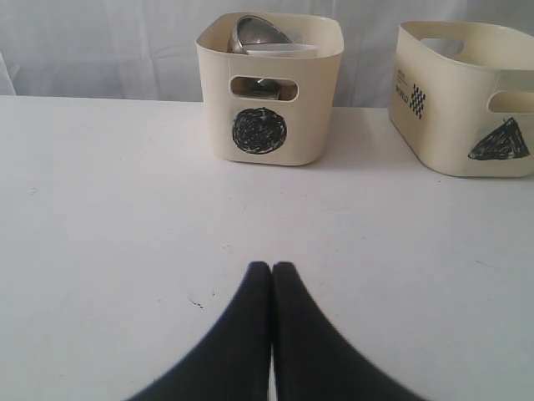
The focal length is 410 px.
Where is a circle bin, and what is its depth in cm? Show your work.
Location: (253, 129)
Endpoints: (202, 84), (334, 92)
Apparent size = √((334 − 202)² + (92 − 84)²) = 132 px
True size ≈ 18.5 cm
Distance = focal length × true size ÷ apparent size = 410 × 18.5 ÷ 132 = 57.5 cm
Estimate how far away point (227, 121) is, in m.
0.576
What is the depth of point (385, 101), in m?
0.872
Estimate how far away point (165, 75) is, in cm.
88.3
